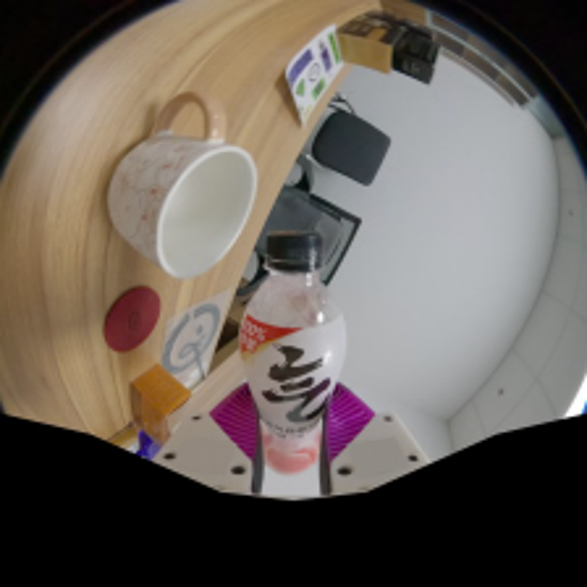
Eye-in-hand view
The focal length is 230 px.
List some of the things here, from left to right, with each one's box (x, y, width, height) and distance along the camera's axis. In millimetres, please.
- red round coaster: [105, 286, 55, 65]; 209 mm
- white ceramic mug: [107, 92, 150, 186]; 170 mm
- orange box: [131, 364, 60, 81]; 255 mm
- black chair: [312, 94, 78, 92]; 1023 mm

